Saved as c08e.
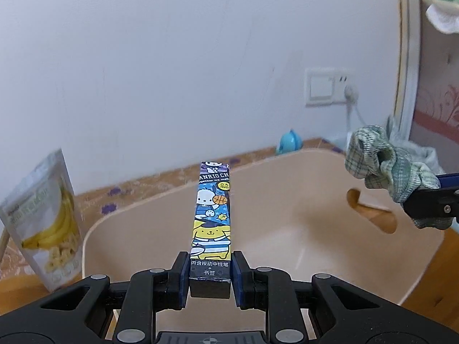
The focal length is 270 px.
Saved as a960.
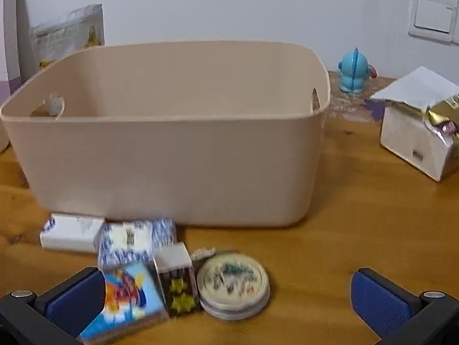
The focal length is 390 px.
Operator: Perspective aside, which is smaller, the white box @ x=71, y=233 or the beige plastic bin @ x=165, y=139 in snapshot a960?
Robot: The white box.
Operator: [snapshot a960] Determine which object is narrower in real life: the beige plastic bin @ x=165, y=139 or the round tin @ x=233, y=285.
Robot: The round tin.
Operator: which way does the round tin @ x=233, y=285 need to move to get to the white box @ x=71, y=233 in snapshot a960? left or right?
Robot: Left.
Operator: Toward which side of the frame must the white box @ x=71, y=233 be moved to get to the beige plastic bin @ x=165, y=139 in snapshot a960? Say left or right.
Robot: Right.
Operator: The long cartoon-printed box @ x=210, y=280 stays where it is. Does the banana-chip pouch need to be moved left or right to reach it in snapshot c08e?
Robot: Right.
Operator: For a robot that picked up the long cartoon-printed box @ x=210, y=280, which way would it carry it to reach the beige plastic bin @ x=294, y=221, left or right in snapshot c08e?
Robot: Right.
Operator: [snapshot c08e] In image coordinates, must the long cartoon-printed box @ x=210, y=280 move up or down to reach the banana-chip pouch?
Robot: Up.
